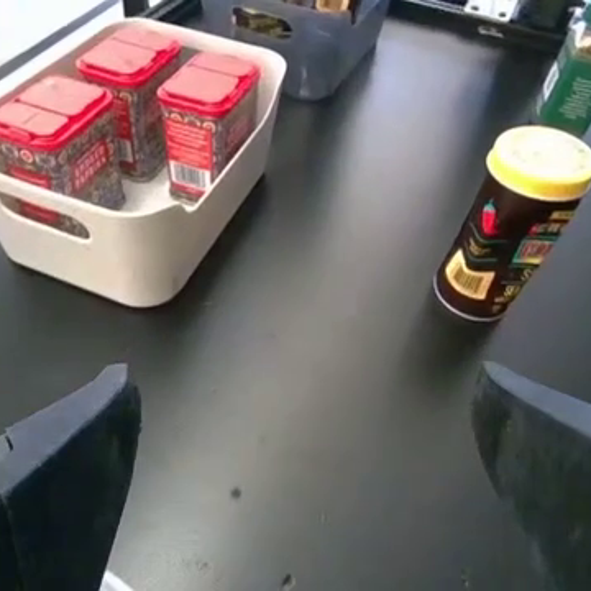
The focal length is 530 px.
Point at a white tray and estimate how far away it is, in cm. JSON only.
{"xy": [132, 263], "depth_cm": 28.6}
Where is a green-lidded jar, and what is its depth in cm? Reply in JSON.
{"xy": [588, 50], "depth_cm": 40.7}
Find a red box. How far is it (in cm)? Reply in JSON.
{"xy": [51, 125], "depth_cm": 29.1}
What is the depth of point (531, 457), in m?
0.09
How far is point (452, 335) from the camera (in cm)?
32.1
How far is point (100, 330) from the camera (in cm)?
31.0
